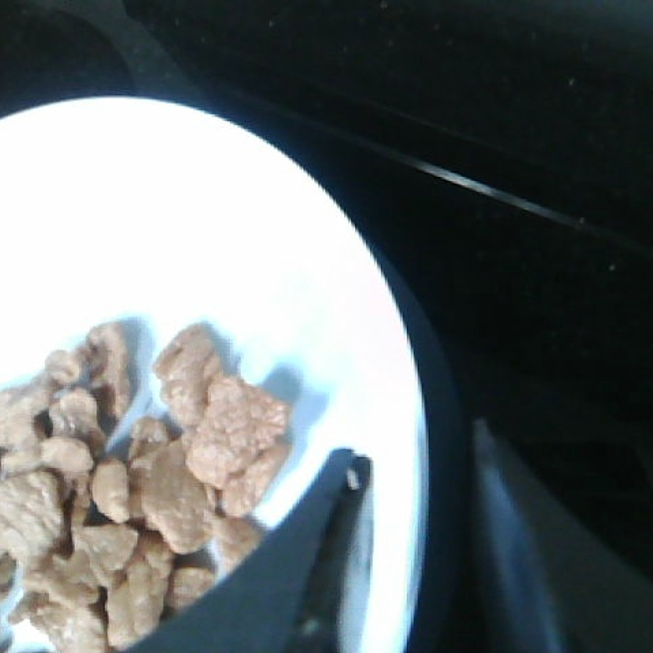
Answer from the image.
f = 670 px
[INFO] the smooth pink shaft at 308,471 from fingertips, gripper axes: smooth pink shaft not found
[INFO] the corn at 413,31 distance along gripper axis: no corn in view
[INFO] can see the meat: yes
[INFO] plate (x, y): 180,233
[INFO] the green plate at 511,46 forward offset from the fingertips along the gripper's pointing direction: no green plate in this image
